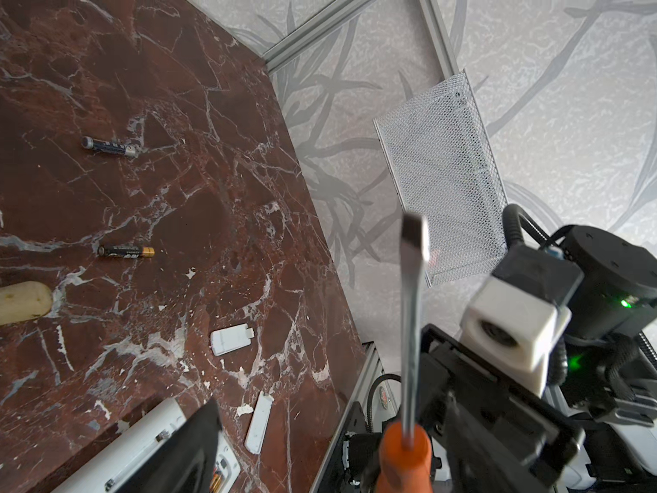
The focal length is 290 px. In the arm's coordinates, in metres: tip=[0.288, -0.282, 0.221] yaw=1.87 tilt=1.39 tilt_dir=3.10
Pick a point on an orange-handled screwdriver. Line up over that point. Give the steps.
Orange-handled screwdriver: pixel (403, 466)
Where the gripper would land: (17, 473)
Offset right in the picture: about 0.041 m
Offset up in the picture: about -0.007 m (measured parallel to the ground, though from here the point appears above the landing spot)
Picture right, in the arm's axes = (cos(yaw), sin(yaw)) = (cos(1.87), sin(1.87)) = (-0.295, 0.956)
Picture up, in the arm's axes = (-sin(yaw), cos(yaw)) = (-0.956, -0.295)
Move = offset right * picture right + offset up * picture up = 0.041 * (-0.295, 0.956) + (-0.007) * (-0.956, -0.295) = (-0.005, 0.041) m
Goal = tip + move = (0.288, -0.282) + (-0.005, 0.041) = (0.283, -0.241) m
Length of the move = sqrt((-0.005)^2 + 0.041^2) = 0.041 m
Lined up before moving (within 0.02 m)? 0.041 >= 0.02, so no
